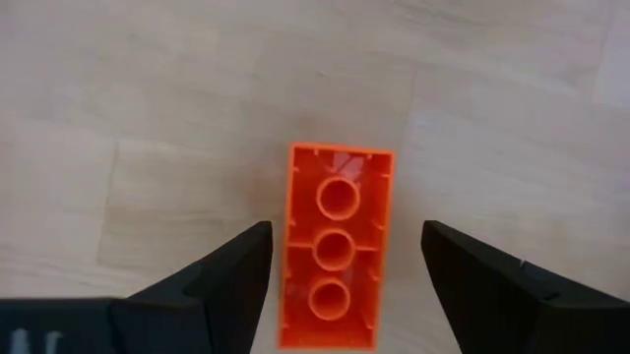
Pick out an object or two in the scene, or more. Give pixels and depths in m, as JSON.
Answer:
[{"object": "orange brick", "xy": [338, 258], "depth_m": 0.089}]

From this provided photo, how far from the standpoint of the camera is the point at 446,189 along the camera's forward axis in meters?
0.117

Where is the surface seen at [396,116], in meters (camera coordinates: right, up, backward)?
(0.028, 0.022, -0.113)

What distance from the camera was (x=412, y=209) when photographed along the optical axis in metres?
0.116

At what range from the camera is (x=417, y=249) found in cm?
11.8

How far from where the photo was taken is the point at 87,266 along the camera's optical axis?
0.107 metres

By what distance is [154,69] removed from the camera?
0.103 metres

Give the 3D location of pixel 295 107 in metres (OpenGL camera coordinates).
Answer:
(-0.007, 0.024, -0.109)

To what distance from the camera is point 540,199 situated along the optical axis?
0.398ft

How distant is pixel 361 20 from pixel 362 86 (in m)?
0.022

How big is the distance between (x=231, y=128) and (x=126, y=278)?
0.209ft

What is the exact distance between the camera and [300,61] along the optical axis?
108mm

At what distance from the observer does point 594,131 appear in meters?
0.121

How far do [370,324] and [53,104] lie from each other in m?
0.121

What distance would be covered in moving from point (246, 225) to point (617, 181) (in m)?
0.145
